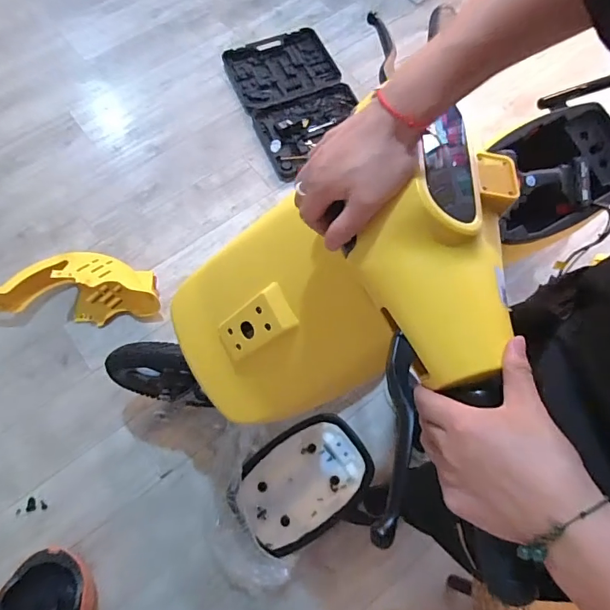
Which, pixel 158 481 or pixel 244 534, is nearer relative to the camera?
pixel 244 534

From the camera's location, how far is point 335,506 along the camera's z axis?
3.567 ft

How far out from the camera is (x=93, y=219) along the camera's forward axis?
1.430 metres

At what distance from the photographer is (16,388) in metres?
1.245

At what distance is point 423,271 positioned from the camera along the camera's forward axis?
344 millimetres

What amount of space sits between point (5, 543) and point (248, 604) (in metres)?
0.648

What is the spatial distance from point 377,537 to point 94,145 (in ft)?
5.568

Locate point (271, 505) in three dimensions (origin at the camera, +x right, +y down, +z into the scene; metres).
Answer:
(-0.087, 0.513, 1.080)

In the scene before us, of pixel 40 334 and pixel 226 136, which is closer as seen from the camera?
pixel 40 334

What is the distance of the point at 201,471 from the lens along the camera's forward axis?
3.815 feet

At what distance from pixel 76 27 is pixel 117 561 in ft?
6.456

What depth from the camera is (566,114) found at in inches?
34.72

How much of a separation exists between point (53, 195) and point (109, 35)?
788 millimetres

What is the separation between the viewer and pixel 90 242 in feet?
4.645

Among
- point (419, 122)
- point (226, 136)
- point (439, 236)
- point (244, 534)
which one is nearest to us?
point (419, 122)

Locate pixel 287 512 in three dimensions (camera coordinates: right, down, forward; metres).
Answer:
(-0.045, 0.530, 1.078)

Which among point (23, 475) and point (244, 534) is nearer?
point (244, 534)

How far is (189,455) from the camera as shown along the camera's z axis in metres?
1.186

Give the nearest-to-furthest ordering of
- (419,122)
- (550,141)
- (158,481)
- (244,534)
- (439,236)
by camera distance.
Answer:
(419,122) → (439,236) → (550,141) → (244,534) → (158,481)

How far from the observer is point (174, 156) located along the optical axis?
1572mm

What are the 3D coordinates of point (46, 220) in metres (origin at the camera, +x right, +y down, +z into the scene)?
(-0.870, -0.283, 1.413)

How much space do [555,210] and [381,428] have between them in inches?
27.52

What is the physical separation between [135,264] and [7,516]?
31.31 inches
